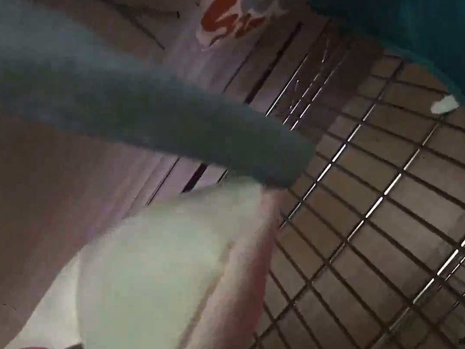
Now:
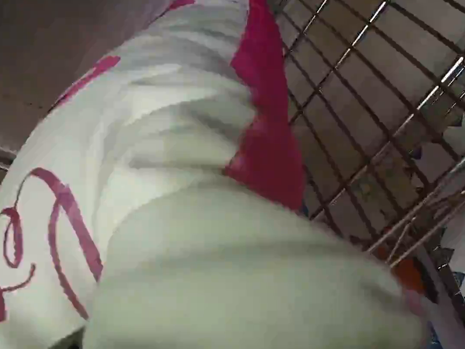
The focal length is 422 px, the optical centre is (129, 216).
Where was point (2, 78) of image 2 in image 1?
out of view
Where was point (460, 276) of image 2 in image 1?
out of view
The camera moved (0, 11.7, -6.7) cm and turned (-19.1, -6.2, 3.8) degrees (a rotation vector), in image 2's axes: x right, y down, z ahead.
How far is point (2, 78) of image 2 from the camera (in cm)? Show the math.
Same point in image 1: out of view, so can't triangulate
Depth ≈ 77.1 cm
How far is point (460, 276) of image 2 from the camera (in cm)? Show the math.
Same point in image 1: out of view, so can't triangulate
Depth ≈ 46.8 cm
